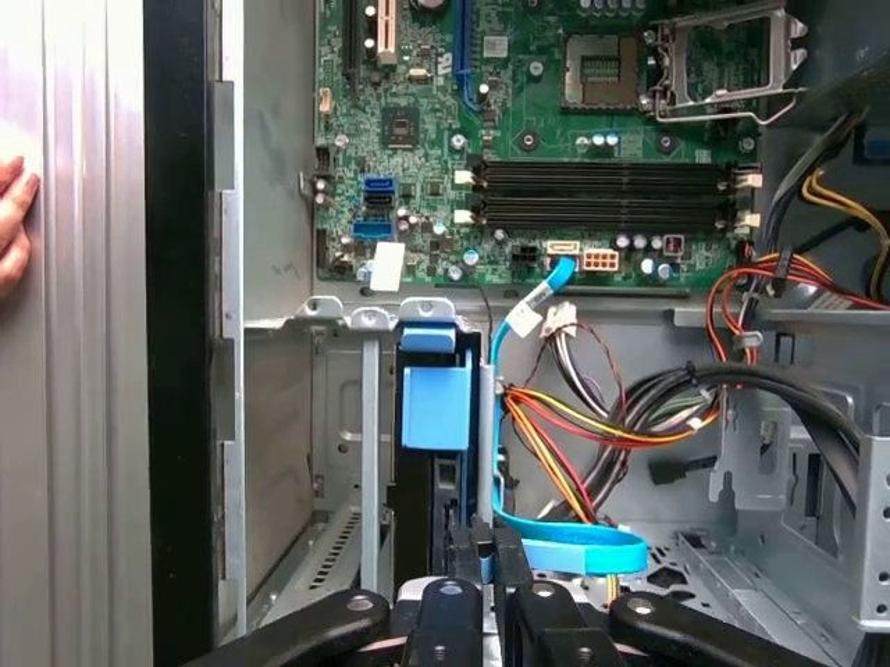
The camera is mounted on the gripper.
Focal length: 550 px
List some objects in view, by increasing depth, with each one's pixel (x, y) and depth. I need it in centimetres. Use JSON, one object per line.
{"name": "blue flat cable", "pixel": [581, 549], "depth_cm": 18.3}
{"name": "black cable bundle", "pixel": [837, 438], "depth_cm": 21.3}
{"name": "metal CPU socket bracket", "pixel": [673, 103], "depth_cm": 29.4}
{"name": "black RAM slot", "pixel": [670, 216], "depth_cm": 29.7}
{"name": "black RAM slot", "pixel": [351, 49], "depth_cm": 30.1}
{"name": "green motherboard", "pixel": [491, 141], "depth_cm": 30.3}
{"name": "white cable connector", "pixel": [562, 316], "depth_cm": 30.8}

